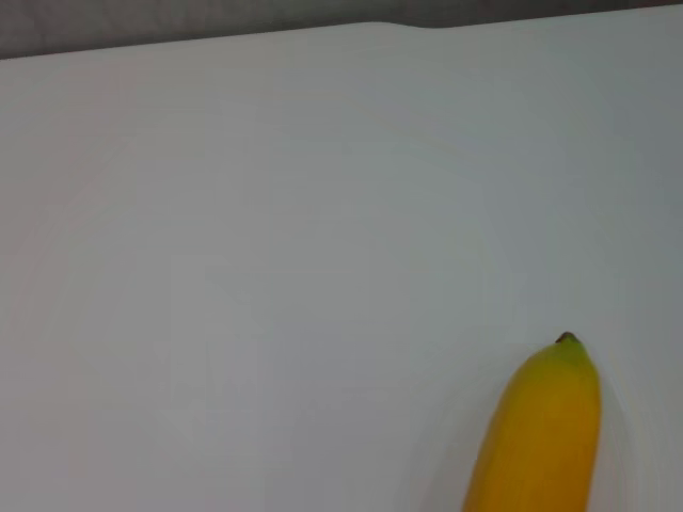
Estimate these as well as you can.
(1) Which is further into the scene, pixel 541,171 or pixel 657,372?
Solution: pixel 541,171
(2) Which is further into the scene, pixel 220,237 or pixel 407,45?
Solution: pixel 407,45
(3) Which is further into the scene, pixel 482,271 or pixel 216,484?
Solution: pixel 482,271
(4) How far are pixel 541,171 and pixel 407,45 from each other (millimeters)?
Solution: 175
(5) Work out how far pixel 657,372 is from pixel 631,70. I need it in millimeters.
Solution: 253
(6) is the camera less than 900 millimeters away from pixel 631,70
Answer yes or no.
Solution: yes
